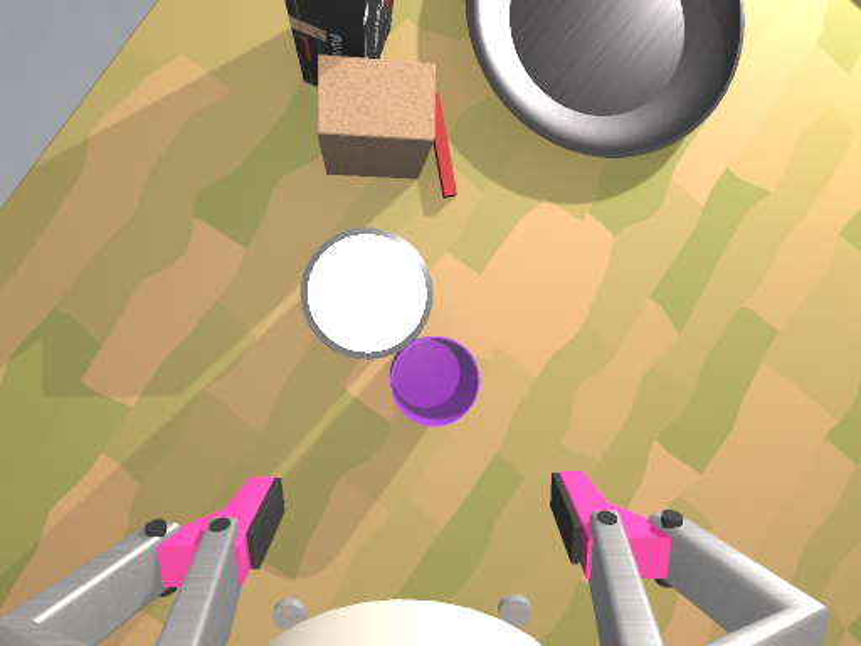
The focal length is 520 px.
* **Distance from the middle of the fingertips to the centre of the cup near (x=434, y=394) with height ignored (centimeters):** 3.3
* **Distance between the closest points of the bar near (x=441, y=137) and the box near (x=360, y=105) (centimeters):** 0.7
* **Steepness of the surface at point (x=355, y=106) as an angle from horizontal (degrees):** 0
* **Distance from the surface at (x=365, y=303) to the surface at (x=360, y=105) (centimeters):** 11.9
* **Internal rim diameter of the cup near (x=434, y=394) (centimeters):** 5.5
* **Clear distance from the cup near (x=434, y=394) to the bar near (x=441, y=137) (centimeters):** 10.3
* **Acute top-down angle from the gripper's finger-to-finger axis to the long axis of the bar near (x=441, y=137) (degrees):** 81
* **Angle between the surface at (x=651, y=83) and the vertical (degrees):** 90
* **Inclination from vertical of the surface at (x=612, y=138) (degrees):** 68
